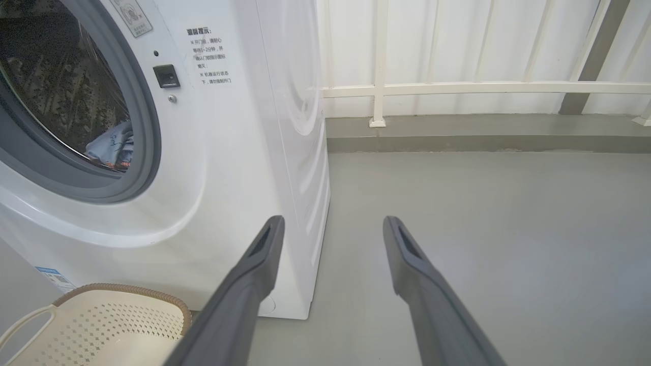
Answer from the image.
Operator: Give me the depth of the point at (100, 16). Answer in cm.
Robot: 21.7cm
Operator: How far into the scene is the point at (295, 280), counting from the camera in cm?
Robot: 38.8cm
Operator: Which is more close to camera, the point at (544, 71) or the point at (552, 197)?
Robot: The point at (552, 197)
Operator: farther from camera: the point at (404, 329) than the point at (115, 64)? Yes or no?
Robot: Yes
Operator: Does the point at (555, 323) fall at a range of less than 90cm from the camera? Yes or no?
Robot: Yes
